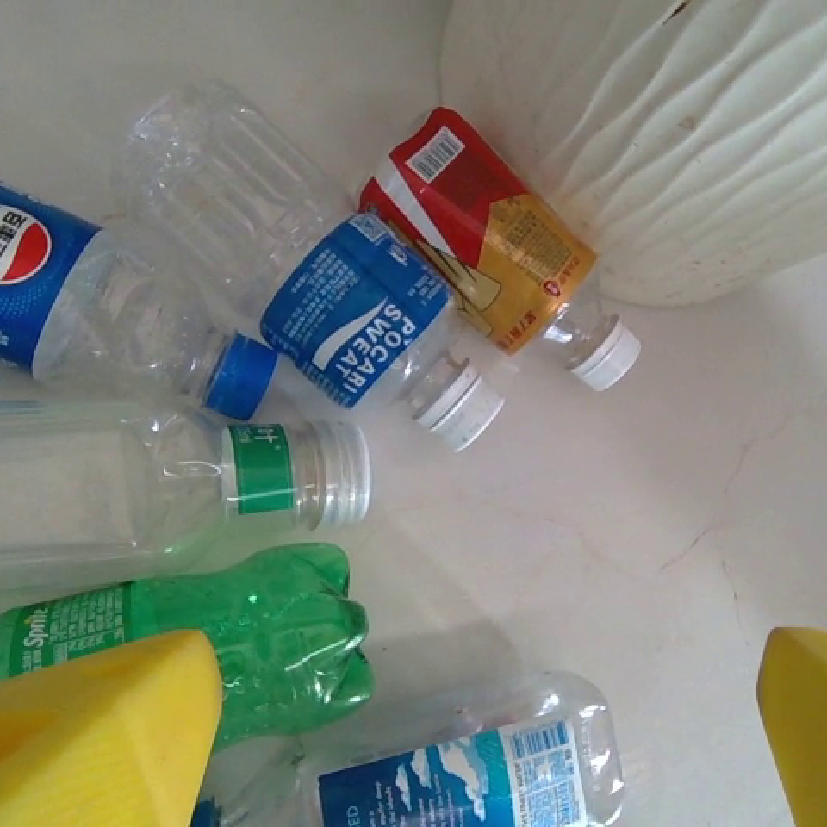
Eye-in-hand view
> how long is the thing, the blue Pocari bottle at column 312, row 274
16.6 cm.
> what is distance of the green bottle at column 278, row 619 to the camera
21.3 cm.
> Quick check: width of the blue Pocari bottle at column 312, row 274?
6.0 cm.
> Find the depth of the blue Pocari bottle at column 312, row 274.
23.1 cm.
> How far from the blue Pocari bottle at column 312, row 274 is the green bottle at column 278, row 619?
11.4 cm.
